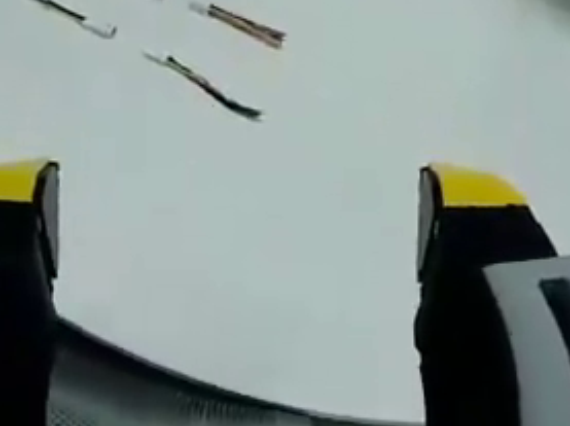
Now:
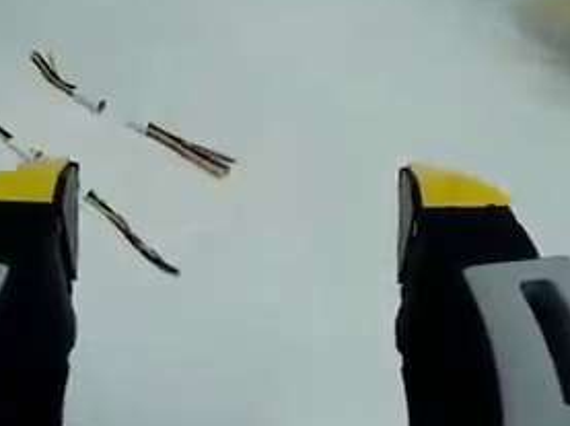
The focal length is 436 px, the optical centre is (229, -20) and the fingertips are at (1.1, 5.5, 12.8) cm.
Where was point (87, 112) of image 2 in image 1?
out of view
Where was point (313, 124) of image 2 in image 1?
[343, 13]
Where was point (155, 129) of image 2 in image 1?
[216, 9]
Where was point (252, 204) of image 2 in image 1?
[306, 67]
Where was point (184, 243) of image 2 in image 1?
[258, 94]
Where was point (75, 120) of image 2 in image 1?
[140, 5]
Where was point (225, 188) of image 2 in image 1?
[282, 54]
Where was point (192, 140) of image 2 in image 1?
[249, 19]
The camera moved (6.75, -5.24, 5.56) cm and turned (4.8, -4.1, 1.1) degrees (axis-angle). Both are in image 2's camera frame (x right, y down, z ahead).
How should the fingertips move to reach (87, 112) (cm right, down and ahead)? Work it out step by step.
Same point in image 1: out of view, so can't triangulate
Depth by eye ~ 30.4 cm
Right of the camera ~ -10.6 cm
Down from the camera ~ 9.9 cm
From the fingertips = (right, down, depth) - fingertips = (-10.6, 9.9, 30.4) - (1.1, 5.5, 12.8) = (-11.7, 4.4, 17.6) cm
Between the fingers? no
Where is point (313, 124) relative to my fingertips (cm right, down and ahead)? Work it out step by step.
Same point in image 1: (343, 13)
Lens distortion: too large to triangulate
Depth by eye ~ 32.2 cm
Right of the camera ~ 6.6 cm
Down from the camera ~ 11.3 cm
From the fingertips = (right, down, depth) - fingertips = (6.6, 11.3, 32.2) - (1.1, 5.5, 12.8) = (5.5, 5.8, 19.4) cm
Between the fingers? no
